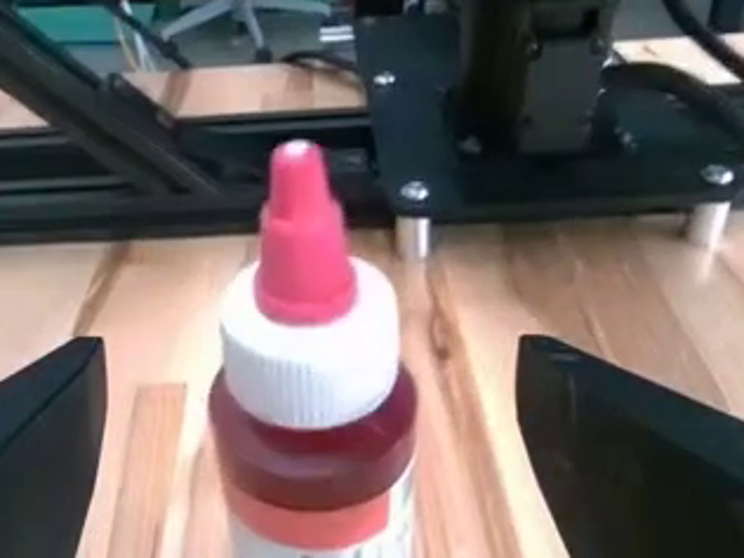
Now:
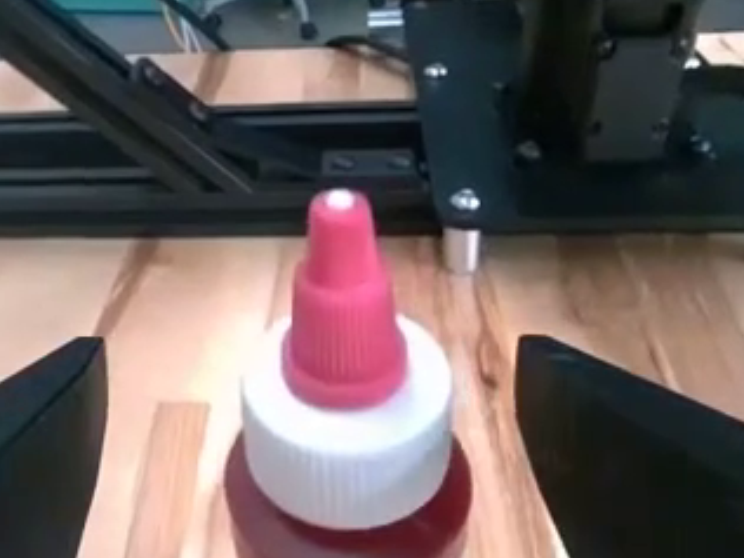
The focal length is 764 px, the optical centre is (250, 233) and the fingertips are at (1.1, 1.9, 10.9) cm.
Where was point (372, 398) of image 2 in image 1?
[330, 314]
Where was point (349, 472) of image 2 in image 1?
[313, 378]
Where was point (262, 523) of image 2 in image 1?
[242, 436]
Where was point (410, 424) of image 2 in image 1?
[362, 338]
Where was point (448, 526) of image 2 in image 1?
[398, 431]
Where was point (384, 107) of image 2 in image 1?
[338, 113]
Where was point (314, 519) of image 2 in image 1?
[285, 422]
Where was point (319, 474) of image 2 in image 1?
[288, 382]
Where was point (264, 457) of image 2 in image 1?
[243, 376]
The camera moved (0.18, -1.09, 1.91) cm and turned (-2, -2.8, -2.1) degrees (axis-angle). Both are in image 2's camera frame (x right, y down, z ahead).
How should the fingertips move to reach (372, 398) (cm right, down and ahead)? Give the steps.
Same point in image 1: (330, 314)
Lens distortion: small
Without the rotation = (330, 314) rotated by (2, 2.8, 2.1) degrees = (365, 291)
Disparity in y = 291 − 398 = -107 px
Pixels from centre = 291 − 233 = 58 px
Depth = (focal length × move down − pixels from centre × move ahead) / disparity = (764 × (-1.09) − 58 × 1.91) / (-107) = (-832.76 − 110.78) / (-107) = -943.54 / (-107) = 8.8 cm
Right of the camera = (x − centre x) × depth / focal length = (372 − 250) × 8.8 / 764 = 1.4 cm
Down from the camera = (y − centre y) × depth / focal length = (398 − 233) × 8.8 / 764 = 1.9 cm
From the fingertips = (right, down, depth) − fingertips = (1.4, 1.9, 8.8) − (1.1, 1.9, 10.9) = (0.3, 0.0, -2.1) cm
Between the fingers? yes
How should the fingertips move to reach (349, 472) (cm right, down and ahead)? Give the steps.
Same point in image 1: (313, 378)
Lens distortion: small
Without the rotation = (313, 378) rotated by (2, 2.8, 2.1) degrees = (345, 354)
Disparity in y = 354 − 472 = -118 px
Pixels from centre = 354 − 233 = 121 px
Depth = (focal length × move down − pixels from centre × move ahead) / disparity = (764 × (-1.09) − 121 × 1.91) / (-118) = (-832.76 − 231.11) / (-118) = -1063.87 / (-118) = 9.0 cm
Right of the camera = (x − centre x) × depth / focal length = (349 − 250) × 9.0 / 764 = 1.2 cm
Down from the camera = (y − centre y) × depth / focal length = (472 − 233) × 9.0 / 764 = 2.8 cm
From the fingertips = (right, down, depth) − fingertips = (1.2, 2.8, 9.0) − (1.1, 1.9, 10.9) = (0.1, 0.9, -1.9) cm
Between the fingers? yes
